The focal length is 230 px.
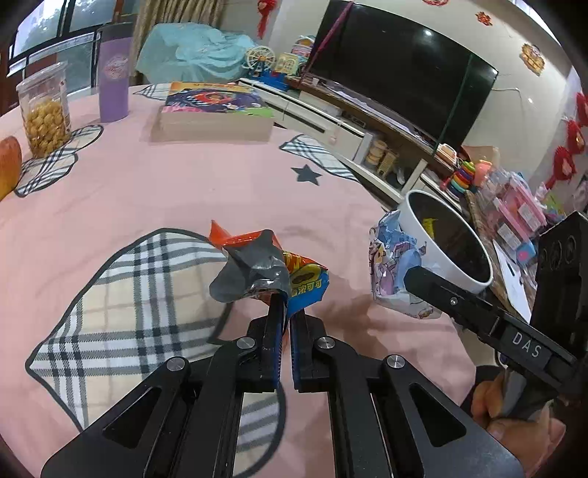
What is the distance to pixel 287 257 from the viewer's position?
11.5 centimetres

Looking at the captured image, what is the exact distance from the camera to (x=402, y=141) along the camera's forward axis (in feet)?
3.533

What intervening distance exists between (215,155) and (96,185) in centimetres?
15.8

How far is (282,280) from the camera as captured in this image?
105 mm

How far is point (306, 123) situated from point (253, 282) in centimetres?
149.9

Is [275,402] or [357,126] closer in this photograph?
[275,402]

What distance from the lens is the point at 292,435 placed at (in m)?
0.103

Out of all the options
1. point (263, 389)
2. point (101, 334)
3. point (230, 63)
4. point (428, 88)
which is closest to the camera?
point (263, 389)

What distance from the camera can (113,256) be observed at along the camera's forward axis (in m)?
0.146

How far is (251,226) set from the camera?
0.211m

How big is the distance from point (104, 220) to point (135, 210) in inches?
1.32

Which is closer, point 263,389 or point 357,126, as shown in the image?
point 263,389

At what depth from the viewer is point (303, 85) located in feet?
4.128

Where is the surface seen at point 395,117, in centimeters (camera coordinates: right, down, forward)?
(70.9, -78.1, 114.3)

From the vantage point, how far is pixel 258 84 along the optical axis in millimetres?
1436

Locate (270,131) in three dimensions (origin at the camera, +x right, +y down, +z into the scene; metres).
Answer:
(-0.020, -0.178, 0.333)

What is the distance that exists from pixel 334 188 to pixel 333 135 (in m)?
1.177
